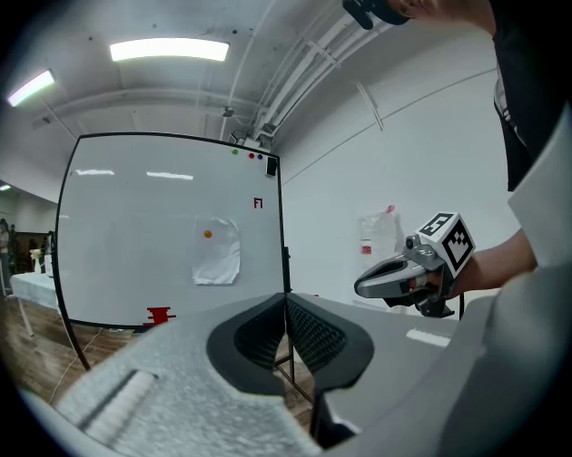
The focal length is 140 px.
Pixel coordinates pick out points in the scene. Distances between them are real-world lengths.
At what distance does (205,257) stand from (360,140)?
1.589m

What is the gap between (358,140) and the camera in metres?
1.144

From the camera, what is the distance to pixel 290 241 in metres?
2.120

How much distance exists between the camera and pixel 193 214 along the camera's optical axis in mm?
540

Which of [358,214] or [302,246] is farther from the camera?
[302,246]

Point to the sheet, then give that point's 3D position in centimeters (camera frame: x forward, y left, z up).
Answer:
(217, 252), at (58.0, 31.1, -11.0)

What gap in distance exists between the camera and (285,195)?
2.366m

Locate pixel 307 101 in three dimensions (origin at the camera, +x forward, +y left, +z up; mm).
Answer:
(1846, -377, 2217)

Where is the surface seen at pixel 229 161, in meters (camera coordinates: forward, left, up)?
(0.648, 0.298, 0.352)

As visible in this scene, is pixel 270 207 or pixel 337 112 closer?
pixel 270 207

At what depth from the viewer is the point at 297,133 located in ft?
6.913

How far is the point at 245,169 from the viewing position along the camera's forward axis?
0.699 m

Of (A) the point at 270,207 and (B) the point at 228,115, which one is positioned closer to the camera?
(A) the point at 270,207

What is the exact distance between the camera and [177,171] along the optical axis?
1.650 ft

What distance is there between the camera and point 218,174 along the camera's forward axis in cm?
61.4

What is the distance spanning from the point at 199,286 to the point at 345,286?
124.8 centimetres

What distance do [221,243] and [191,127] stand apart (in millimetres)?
3083

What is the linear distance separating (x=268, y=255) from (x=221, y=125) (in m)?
3.019
